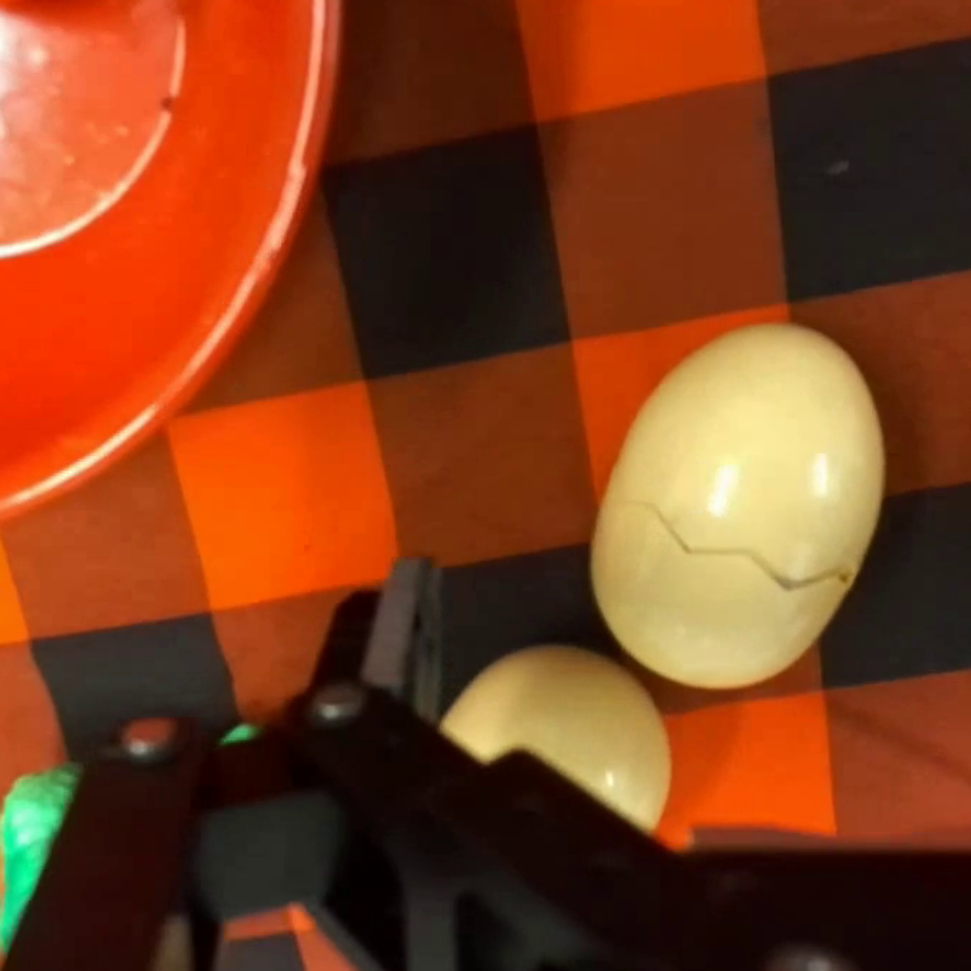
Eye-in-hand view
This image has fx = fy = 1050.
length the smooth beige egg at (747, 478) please About 6.0 cm.
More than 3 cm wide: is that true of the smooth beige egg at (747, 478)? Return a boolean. True
